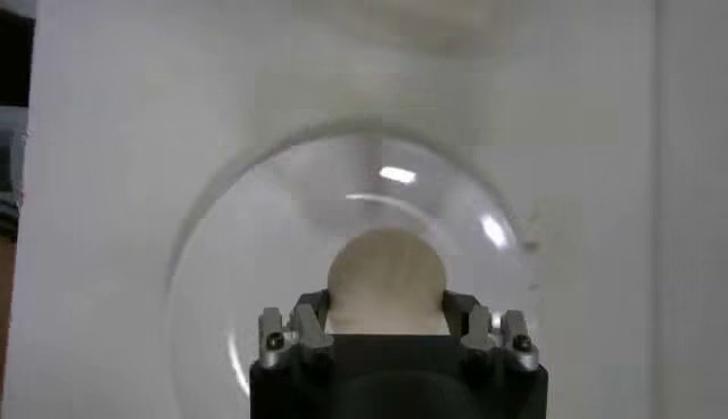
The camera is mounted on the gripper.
- distance from camera to the spot at pixel (509, 286): 0.353 m.
- camera depth of the plate located at (217, 296): 0.302 m.
- the spot at pixel (696, 145) or the spot at pixel (56, 165) farther away: The spot at pixel (696, 145).
- larger camera distance the spot at pixel (190, 76) or the spot at pixel (512, 103): The spot at pixel (512, 103).
- far object the spot at pixel (34, 247) vs the spot at pixel (686, 257): The spot at pixel (686, 257).
- dist the plate located at (217, 296) to the spot at pixel (686, 257): 0.453 m.
- est. distance the spot at pixel (190, 76) to the spot at pixel (509, 286): 0.342 m.
